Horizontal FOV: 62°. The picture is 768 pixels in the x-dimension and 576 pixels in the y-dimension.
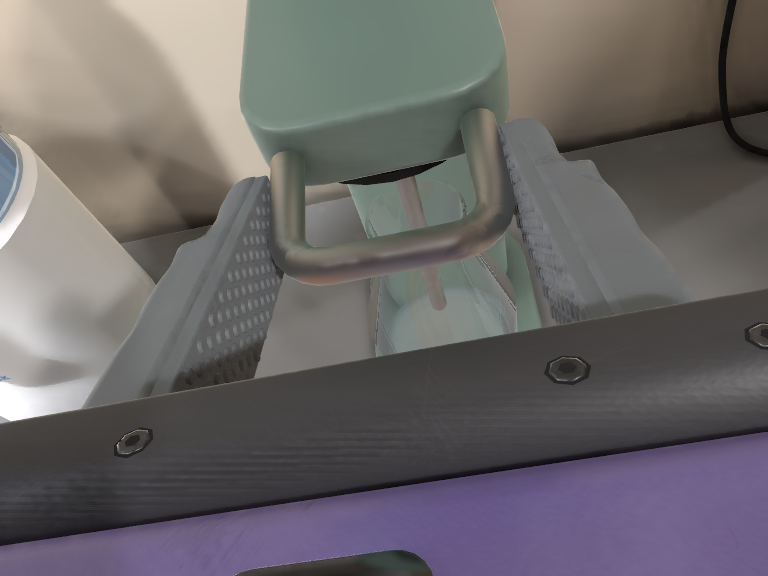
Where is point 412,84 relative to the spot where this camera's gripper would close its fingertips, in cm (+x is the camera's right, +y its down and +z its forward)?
(0.6, -2.7, -0.9)

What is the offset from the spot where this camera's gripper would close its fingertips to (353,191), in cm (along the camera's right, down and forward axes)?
(-2.1, -3.2, 21.9)

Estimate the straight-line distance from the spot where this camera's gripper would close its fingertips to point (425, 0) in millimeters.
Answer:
61

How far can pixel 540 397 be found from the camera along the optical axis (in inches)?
2.59

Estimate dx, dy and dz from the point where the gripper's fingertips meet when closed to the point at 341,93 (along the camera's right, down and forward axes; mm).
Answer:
(-14, -26, -5)

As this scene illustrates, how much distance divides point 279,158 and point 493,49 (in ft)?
0.22

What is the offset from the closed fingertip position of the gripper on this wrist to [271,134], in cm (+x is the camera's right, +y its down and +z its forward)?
(-3.3, -1.5, -0.4)

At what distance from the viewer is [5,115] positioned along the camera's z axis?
527 mm

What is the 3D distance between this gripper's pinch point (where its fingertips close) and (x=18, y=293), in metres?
0.34

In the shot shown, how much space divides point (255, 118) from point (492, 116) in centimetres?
6.7

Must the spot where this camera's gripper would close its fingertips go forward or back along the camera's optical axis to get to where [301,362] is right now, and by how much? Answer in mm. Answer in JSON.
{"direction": "forward", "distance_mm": 340}

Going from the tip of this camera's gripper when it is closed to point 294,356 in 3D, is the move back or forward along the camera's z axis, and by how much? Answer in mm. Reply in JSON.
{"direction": "forward", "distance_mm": 344}

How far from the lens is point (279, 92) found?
7.28 inches

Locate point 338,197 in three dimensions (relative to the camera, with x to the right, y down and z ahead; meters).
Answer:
(-0.046, -0.091, 0.638)

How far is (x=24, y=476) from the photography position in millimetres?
74

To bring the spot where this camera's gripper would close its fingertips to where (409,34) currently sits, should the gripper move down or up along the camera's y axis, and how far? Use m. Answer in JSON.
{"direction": "up", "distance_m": 0.046}

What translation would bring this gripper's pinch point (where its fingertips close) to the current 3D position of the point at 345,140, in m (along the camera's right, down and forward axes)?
(-0.013, -0.013, -0.003)

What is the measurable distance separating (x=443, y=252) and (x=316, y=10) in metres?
0.10

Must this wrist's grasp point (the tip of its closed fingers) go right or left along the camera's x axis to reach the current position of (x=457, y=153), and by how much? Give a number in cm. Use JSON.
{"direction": "right", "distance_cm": 2.0}

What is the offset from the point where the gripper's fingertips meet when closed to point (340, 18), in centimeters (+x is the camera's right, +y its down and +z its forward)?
(-1.5, -5.5, 1.5)
